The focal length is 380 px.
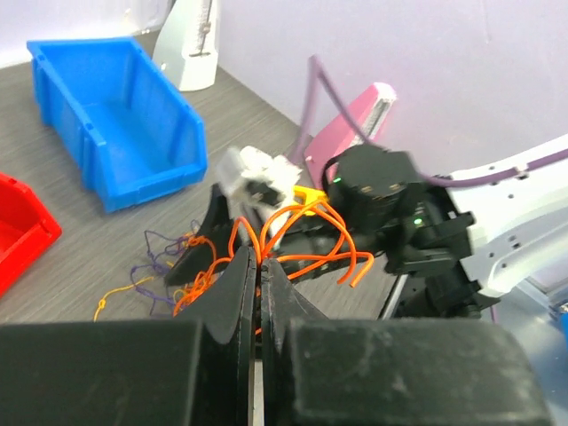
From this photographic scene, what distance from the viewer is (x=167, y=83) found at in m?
0.544

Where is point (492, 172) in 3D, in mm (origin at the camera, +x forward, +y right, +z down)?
(351, 186, -36)

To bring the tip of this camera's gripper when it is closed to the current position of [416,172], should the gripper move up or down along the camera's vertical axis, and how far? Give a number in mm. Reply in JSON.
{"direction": "up", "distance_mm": 50}

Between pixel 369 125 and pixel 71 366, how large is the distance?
653 mm

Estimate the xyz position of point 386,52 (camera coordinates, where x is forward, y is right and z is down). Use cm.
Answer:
(71.2, 18.8, -29.5)

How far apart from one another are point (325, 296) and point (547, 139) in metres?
0.464

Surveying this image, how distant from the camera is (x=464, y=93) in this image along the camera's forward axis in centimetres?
68.6

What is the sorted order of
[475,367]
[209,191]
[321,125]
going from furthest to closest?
1. [321,125]
2. [209,191]
3. [475,367]

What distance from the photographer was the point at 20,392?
1.15 inches

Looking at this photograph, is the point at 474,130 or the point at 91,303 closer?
the point at 91,303

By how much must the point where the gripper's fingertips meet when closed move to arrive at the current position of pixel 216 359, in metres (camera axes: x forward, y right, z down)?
(-0.105, 0.002, -0.002)

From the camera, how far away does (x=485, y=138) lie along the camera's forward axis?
0.706 m

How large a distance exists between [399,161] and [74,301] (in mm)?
375

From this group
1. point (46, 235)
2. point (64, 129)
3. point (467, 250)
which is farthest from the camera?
point (64, 129)

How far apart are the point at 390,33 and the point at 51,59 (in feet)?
1.814

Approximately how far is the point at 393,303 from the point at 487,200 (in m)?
0.307

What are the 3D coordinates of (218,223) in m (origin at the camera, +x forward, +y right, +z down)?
(0.361, -0.062, 0.010)

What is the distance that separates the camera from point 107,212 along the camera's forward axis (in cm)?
48.4

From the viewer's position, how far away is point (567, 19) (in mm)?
571

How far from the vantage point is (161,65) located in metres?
0.730

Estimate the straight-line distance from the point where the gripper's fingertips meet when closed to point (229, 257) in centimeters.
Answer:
24.6

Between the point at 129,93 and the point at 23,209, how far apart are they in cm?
28.8

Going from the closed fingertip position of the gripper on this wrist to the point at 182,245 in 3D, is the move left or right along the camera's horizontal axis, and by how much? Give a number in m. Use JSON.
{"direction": "left", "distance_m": 0.130}

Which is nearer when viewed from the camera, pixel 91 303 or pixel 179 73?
pixel 91 303

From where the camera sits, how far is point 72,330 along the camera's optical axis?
1.29 inches

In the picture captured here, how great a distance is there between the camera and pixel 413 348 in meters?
0.033

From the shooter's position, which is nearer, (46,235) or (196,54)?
(46,235)
